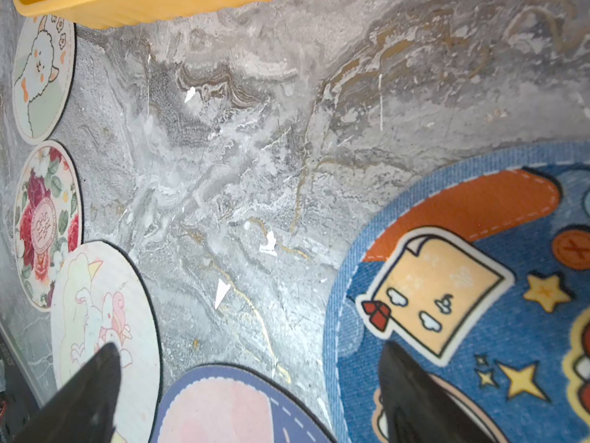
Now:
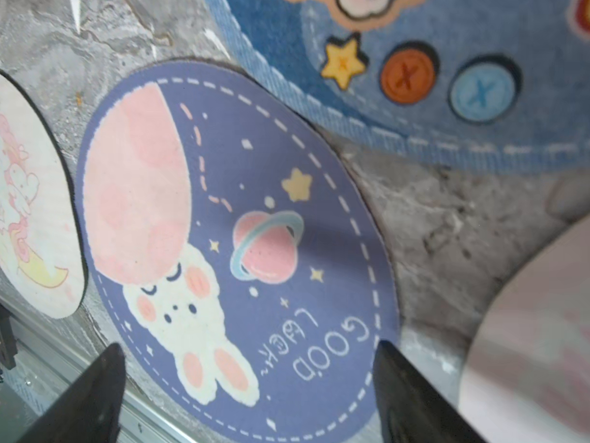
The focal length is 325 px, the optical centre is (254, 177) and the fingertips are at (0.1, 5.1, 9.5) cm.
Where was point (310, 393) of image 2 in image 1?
out of view
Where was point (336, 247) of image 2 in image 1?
out of view
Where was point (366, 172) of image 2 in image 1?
out of view
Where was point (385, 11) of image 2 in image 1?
out of view
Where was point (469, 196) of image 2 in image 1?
out of view
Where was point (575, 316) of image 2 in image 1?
out of view
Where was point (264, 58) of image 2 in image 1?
out of view
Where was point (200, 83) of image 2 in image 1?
[303, 429]
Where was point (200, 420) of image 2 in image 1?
out of view
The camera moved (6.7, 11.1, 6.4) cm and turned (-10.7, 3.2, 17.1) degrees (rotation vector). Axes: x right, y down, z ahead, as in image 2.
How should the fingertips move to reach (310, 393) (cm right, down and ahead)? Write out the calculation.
Same point in image 1: out of view, so can't triangulate
Depth by eye ≈ 13.6 cm
Right of the camera ≈ 2.4 cm
Down from the camera ≈ 8.5 cm
Offset = (right, down, depth) - fingertips = (2.4, 8.5, 13.6) - (0.1, 5.1, 9.5) = (2.3, 3.4, 4.1) cm
Would closing now pinch that exact spot? no
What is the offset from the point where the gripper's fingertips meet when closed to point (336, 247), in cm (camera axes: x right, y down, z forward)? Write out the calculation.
Same point in image 1: out of view, so can't triangulate
Depth by eye ≈ 11.3 cm
Right of the camera = (x - centre x) * depth / focal length = (336 - 254) * 11.3 / 325 = 2.9 cm
Down from the camera = (y - centre y) * depth / focal length = (247 - 177) * 11.3 / 325 = 2.4 cm
Offset = (right, down, depth) - fingertips = (2.9, 2.4, 11.3) - (0.1, 5.1, 9.5) = (2.8, -2.7, 1.8) cm
Would closing now pinch that exact spot? no
